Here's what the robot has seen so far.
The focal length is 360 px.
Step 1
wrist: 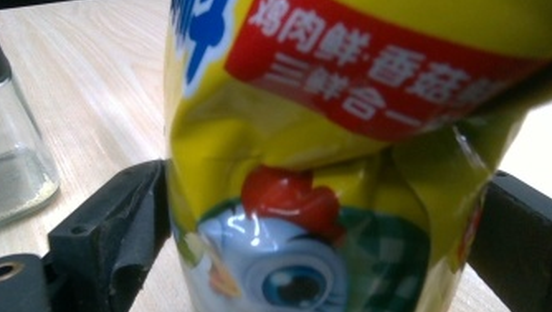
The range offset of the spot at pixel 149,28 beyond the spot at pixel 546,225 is 33.5 cm.
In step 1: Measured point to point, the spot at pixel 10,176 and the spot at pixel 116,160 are 5.3 cm apart.
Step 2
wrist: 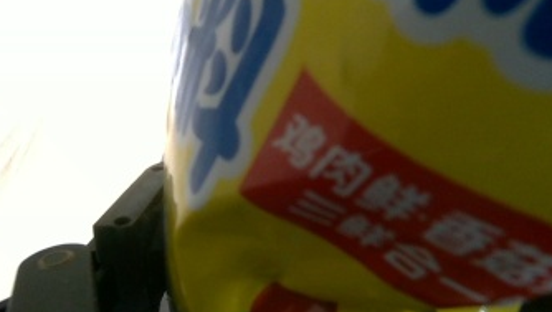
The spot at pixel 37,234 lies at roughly 29.8 cm from the camera.
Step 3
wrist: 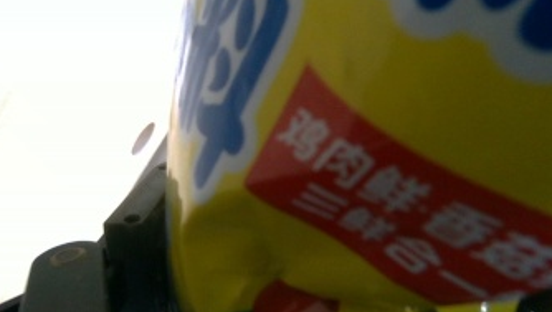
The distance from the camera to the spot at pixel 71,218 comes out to 33.1 cm.
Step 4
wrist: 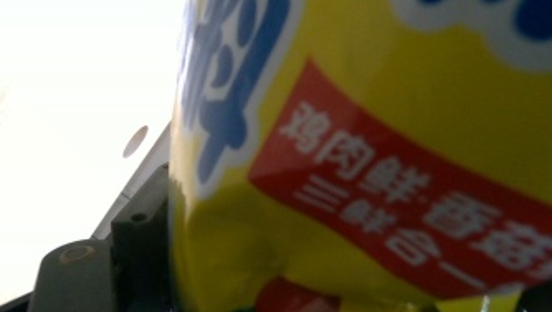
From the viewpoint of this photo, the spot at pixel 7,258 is 36.9 cm away.
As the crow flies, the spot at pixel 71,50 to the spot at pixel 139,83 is 14.4 cm.
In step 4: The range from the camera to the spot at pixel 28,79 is 21.9 cm.
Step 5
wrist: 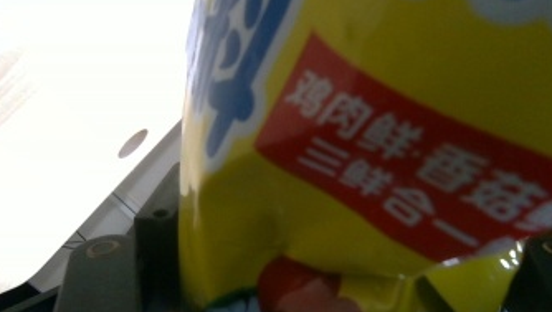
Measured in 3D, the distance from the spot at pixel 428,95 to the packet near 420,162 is 0.9 cm.
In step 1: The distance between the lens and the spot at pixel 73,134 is 23.3 cm.
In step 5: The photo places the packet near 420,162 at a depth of 4.5 cm.
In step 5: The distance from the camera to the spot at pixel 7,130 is 25.9 cm.
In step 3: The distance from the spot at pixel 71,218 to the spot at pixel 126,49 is 16.5 cm.
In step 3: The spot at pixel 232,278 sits 6.7 cm from the camera.
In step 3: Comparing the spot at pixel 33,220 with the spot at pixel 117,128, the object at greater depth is the spot at pixel 117,128.
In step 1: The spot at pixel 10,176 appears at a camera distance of 18.9 cm.
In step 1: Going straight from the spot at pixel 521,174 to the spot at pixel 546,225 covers 16.1 cm.
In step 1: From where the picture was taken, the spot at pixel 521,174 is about 20.1 cm away.
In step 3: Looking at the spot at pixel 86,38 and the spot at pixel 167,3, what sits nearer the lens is the spot at pixel 86,38.
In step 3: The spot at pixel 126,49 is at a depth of 29.6 cm.
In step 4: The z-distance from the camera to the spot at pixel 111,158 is 46.4 cm.
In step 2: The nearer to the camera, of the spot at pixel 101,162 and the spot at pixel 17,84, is the spot at pixel 17,84.
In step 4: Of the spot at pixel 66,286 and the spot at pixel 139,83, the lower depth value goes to the spot at pixel 66,286.
